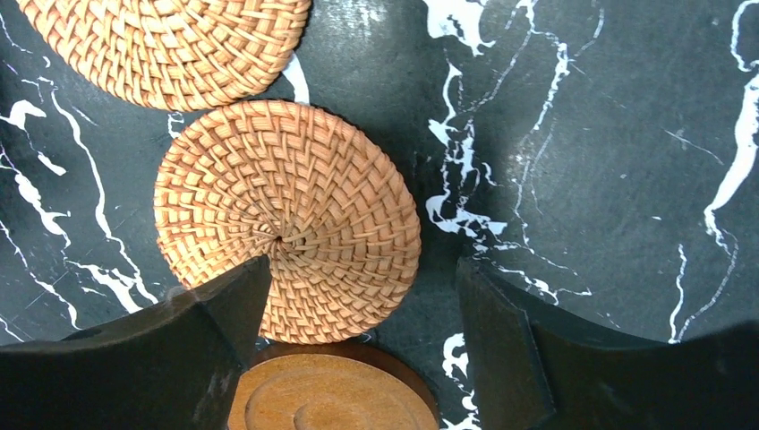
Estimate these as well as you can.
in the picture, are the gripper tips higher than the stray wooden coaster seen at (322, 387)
Yes.
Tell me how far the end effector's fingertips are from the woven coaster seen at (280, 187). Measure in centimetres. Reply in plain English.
The woven coaster seen at (280, 187) lies roughly 4.1cm from the fingertips.
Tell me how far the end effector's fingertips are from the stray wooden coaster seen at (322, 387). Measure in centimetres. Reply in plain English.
The stray wooden coaster seen at (322, 387) lies roughly 7.6cm from the fingertips.
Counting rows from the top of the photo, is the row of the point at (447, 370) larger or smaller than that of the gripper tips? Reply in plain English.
The row number is larger for the point at (447, 370).
